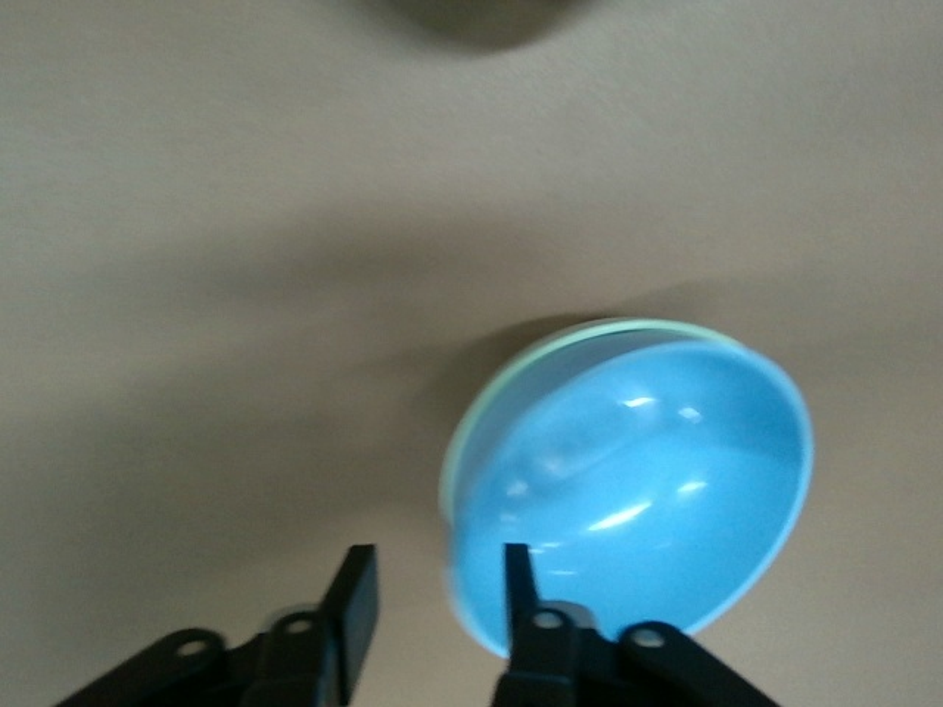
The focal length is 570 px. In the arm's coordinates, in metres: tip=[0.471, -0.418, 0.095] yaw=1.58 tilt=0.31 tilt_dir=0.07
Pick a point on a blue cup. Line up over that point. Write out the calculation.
Blue cup: at (637, 448)
Spot straight below the gripper: (445, 451)
Offset right in the picture ≈ 0.080 m
Offset up in the picture ≈ -0.008 m
Picture right, in the arm's axes = (cos(yaw), sin(yaw)) = (cos(1.58), sin(1.58)) = (-0.009, 1.000)
Picture up, in the arm's axes = (-sin(yaw), cos(yaw)) = (-1.000, -0.009)
Move = offset right * picture right + offset up * picture up = 0.080 * (-0.009, 1.000) + (-0.008) * (-1.000, -0.009) = (0.007, 0.080) m
New position = tip + move = (0.471, -0.418) + (0.007, 0.080) = (0.478, -0.338) m
Length of the move = sqrt(0.007^2 + 0.080^2) = 0.080 m
Already lined up (within 0.02 m)? 0.080 >= 0.02, so no
